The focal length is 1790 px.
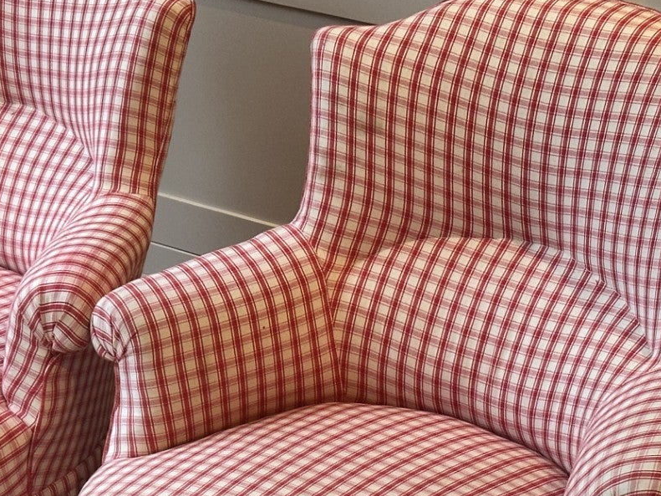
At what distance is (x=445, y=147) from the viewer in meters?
2.02

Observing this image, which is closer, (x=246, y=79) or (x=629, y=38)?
(x=629, y=38)

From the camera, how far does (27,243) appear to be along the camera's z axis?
93.4 inches

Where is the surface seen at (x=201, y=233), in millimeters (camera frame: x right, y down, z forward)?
(-204, -23, 2828)

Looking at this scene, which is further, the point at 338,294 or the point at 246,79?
the point at 246,79

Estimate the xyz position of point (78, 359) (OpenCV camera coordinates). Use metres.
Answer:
(-0.30, 0.13, 2.11)

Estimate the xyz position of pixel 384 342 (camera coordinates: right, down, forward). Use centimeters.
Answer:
(6, 11, 205)

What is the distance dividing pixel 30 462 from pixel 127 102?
18.8 inches

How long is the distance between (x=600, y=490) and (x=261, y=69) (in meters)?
1.15

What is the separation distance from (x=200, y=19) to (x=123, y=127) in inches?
18.4

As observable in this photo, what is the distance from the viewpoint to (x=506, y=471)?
1908mm

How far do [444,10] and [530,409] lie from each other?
461mm

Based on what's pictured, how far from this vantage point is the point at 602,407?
188 centimetres

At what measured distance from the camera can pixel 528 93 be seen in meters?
1.97

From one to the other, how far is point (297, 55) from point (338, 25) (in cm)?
12

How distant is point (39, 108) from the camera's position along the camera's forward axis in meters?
2.40

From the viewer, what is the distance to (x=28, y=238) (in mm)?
2370

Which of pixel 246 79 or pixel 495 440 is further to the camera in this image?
pixel 246 79

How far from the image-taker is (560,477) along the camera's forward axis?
6.31 ft

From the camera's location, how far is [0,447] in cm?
206

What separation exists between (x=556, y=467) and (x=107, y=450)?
490mm
